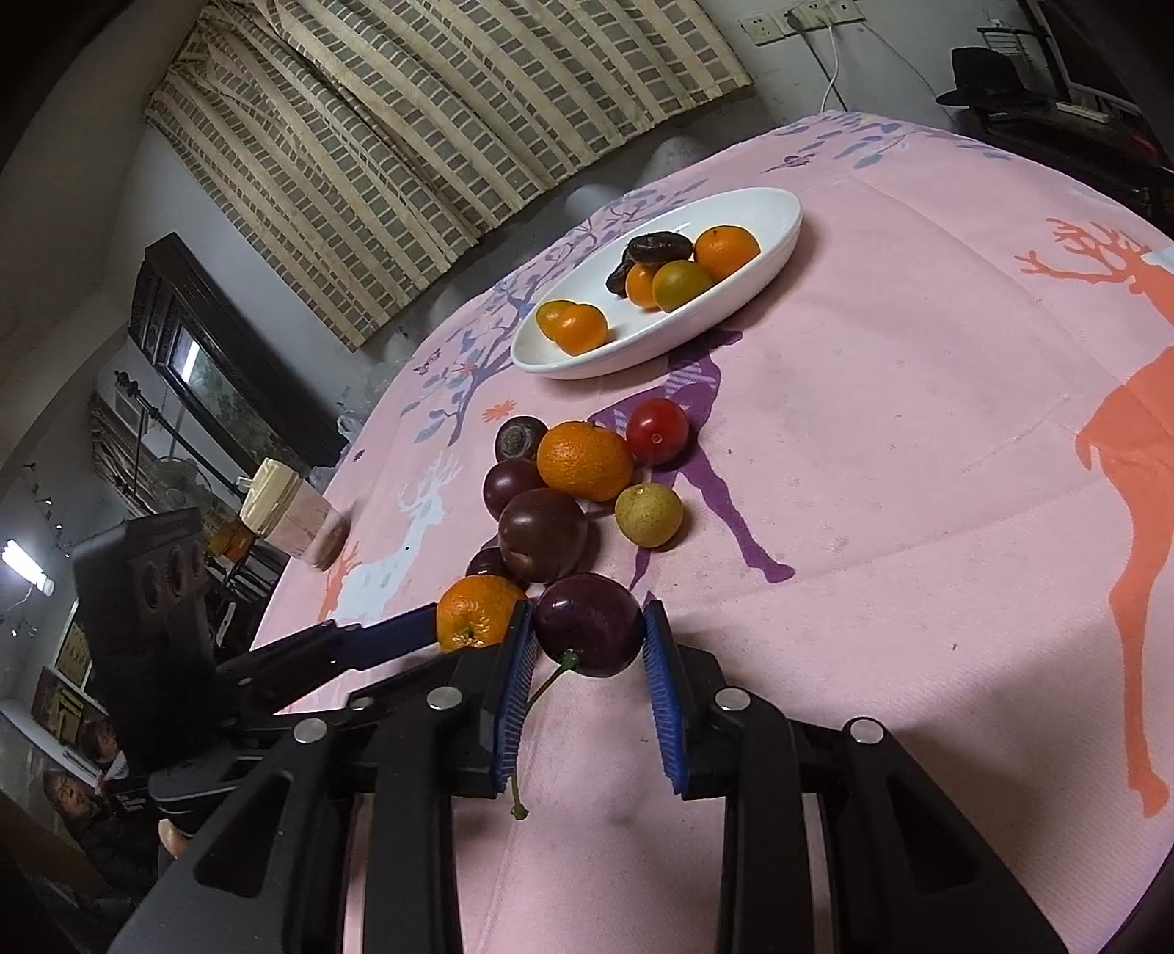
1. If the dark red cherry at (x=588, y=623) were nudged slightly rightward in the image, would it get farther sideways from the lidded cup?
Yes.
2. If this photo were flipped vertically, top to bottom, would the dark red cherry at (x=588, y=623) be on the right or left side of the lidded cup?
Right.
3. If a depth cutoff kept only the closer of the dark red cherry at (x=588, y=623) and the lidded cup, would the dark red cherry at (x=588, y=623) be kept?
Yes.
